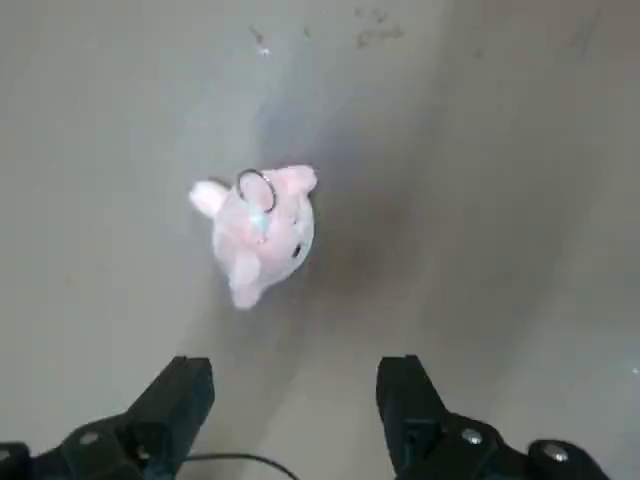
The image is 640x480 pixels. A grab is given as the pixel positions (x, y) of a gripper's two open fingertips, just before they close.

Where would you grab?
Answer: [[200, 235], [317, 236]]

